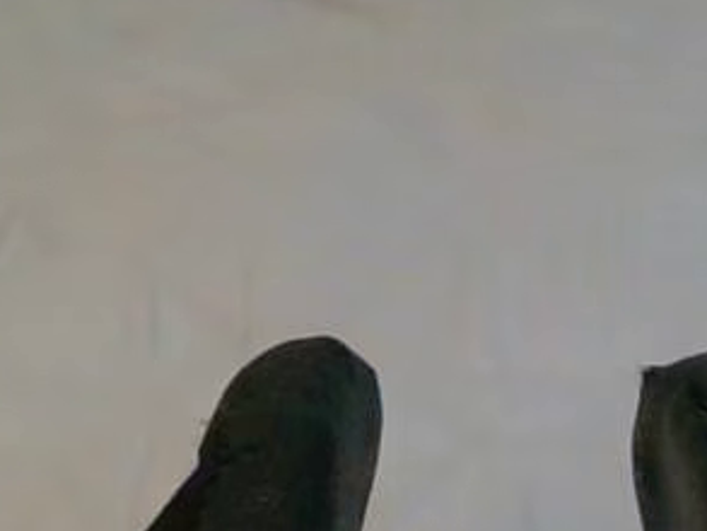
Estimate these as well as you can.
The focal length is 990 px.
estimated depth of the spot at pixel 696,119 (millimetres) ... 531
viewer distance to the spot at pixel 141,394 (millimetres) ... 392
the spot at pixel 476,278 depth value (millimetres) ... 433
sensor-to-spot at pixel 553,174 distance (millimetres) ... 498
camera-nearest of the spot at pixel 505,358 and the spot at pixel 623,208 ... spot at pixel 505,358
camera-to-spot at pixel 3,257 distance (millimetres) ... 479
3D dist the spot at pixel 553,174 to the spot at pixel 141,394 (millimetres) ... 233
